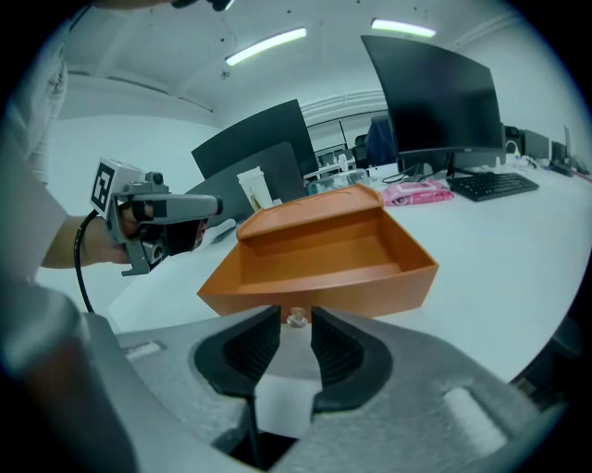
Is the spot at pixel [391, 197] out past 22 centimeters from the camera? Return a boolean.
true
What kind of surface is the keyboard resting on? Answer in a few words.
a white desk
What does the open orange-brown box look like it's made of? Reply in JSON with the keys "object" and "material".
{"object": "open orange-brown box", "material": "cardboard or stiff paper"}
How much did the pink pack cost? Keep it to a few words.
can't tell from the photo
